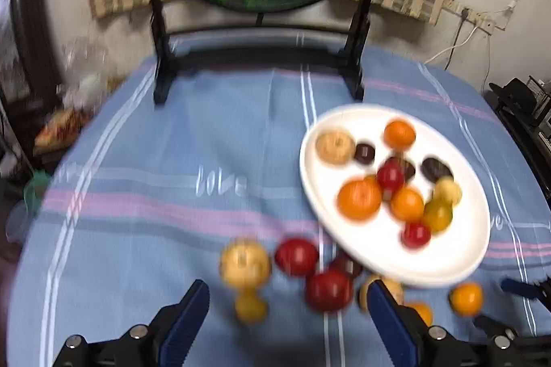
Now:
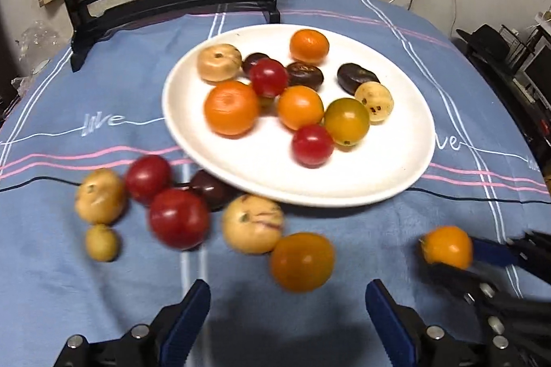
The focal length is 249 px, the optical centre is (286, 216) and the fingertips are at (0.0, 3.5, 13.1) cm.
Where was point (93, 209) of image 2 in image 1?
[248, 280]
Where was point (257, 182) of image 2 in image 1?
[383, 264]
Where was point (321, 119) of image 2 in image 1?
[423, 214]
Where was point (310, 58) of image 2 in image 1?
[402, 147]
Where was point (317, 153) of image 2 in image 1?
[420, 242]
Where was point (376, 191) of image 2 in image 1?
[458, 272]
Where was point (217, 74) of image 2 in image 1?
[337, 159]
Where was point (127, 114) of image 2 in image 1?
[248, 176]
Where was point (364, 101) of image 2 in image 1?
[445, 197]
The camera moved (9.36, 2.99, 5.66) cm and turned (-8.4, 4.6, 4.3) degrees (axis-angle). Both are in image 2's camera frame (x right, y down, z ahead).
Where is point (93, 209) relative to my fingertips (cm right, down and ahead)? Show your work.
Match in image 1: (248, 280)
Lens distortion: too large to triangulate
Depth ≈ 13.9 cm
Right of the camera ≈ -13.9 cm
Down from the camera ≈ -0.5 cm
From the fingertips = (right, down, depth) - fingertips = (-13.9, -0.5, 13.9) - (0.0, 3.5, 13.1) = (-13.9, -4.0, 0.8) cm
If I closed now, would that point be between the fingertips? no
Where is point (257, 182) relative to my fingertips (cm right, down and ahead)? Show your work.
Match in image 1: (383, 264)
Lens distortion: too large to triangulate
Depth ≈ 16.5 cm
Right of the camera = (x - centre x) * depth / focal length = (257 - 286) * 16.5 / 249 = -1.9 cm
Down from the camera = (y - centre y) * depth / focal length = (182 - 216) * 16.5 / 249 = -2.3 cm
From the fingertips = (right, down, depth) - fingertips = (-1.9, -2.3, 16.5) - (0.0, 3.5, 13.1) = (-1.9, -5.8, 3.4) cm
If I closed now, would that point be between the fingertips? no
